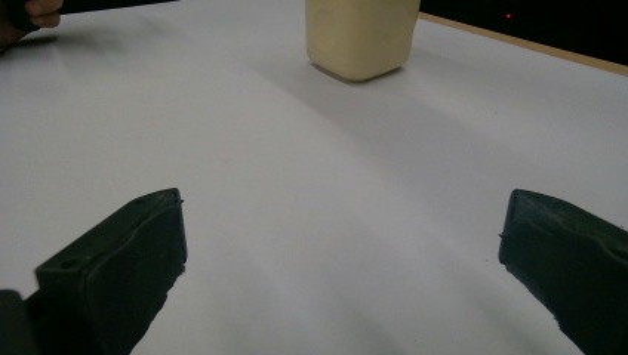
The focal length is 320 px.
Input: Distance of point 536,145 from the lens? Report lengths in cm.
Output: around 22.1 cm
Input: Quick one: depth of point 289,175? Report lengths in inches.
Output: around 7.9 in
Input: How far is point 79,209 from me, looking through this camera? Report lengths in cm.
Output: around 18.0 cm
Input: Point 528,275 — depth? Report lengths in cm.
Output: around 7.9 cm
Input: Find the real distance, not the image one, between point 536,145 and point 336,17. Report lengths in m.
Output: around 0.179 m
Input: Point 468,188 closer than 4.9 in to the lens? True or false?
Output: false
